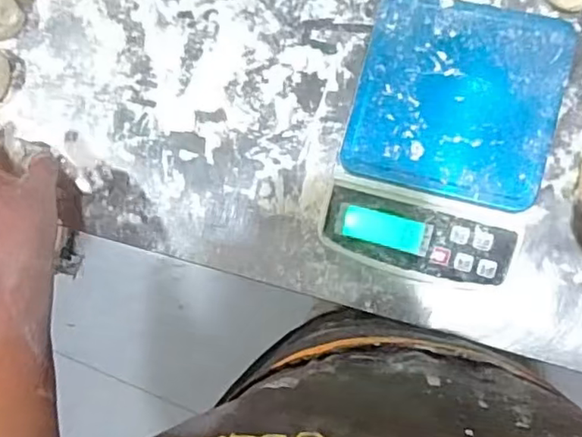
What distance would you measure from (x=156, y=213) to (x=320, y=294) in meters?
0.161

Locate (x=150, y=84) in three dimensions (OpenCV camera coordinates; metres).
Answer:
(-0.125, -0.119, 0.542)

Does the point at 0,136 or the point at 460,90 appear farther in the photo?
the point at 0,136

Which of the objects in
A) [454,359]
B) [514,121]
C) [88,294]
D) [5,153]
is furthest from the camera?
[88,294]

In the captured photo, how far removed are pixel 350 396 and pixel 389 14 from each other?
30.4 centimetres

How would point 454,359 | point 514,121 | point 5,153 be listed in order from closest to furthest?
point 454,359
point 514,121
point 5,153

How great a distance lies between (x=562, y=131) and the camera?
49.6cm

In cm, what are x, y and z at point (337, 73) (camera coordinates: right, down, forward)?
(4.0, -12.3, 52.2)

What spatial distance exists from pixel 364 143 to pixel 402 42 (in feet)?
0.268

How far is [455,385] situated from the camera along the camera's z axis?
0.319m

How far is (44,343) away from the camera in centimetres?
42.3

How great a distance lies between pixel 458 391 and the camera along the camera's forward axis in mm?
310

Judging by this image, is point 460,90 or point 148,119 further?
point 148,119

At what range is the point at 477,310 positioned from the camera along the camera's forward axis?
1.665 feet

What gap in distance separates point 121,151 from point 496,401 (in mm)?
380

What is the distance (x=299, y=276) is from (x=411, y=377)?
0.667ft

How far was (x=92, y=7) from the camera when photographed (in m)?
0.551

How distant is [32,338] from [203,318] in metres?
0.863

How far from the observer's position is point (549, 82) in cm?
45.4

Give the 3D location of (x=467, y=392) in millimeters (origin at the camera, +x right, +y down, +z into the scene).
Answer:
(90, 89, 309)

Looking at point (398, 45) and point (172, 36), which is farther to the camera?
point (172, 36)

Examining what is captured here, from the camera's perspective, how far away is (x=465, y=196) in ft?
1.514

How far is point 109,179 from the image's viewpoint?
0.543 meters
